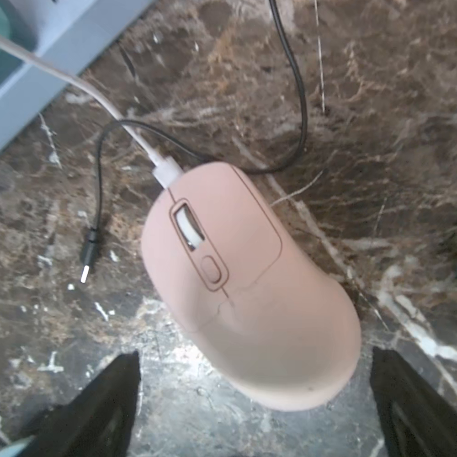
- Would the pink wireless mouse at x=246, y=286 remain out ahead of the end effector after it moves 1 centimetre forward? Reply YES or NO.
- YES
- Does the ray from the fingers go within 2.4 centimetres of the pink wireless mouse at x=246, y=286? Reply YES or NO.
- YES
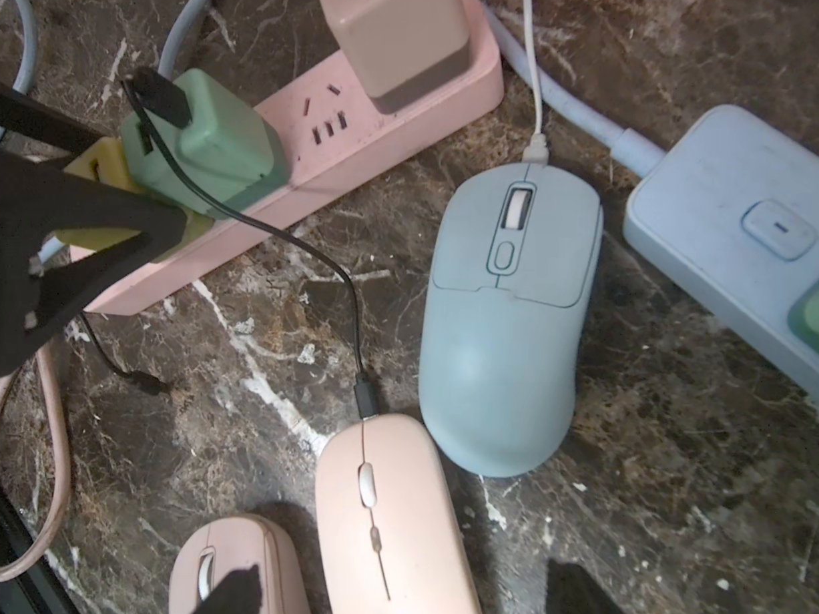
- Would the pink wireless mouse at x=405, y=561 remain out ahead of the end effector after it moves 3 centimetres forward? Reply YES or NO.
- YES
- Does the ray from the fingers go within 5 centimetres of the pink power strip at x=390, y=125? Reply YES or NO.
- NO
